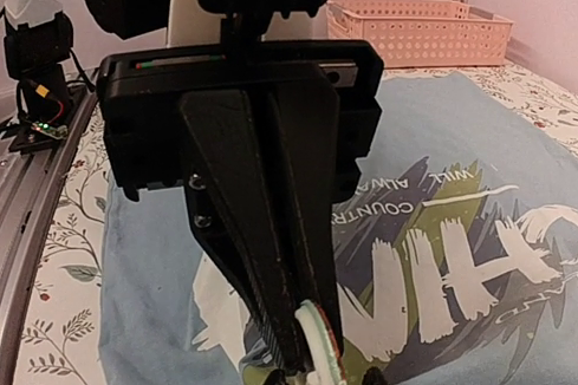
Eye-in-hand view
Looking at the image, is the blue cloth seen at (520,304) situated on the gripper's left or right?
Looks like right.
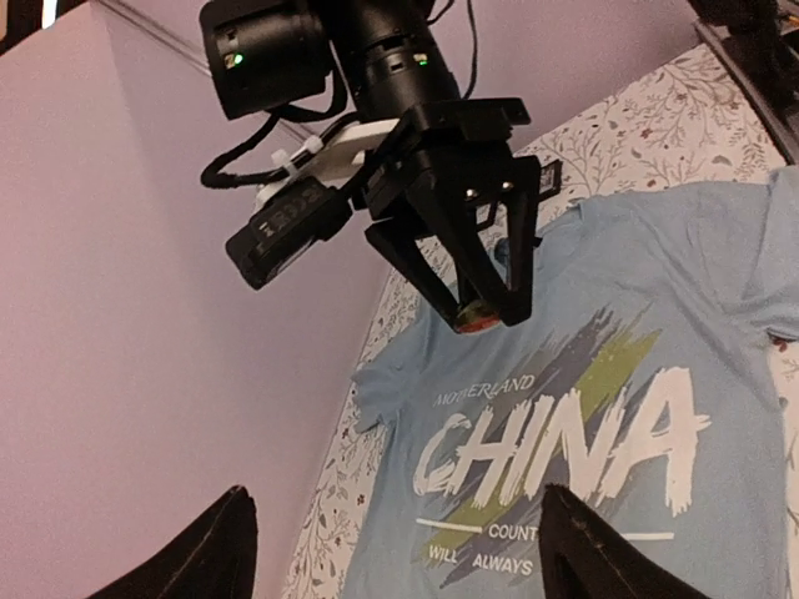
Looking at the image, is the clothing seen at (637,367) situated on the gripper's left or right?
Looks like right.
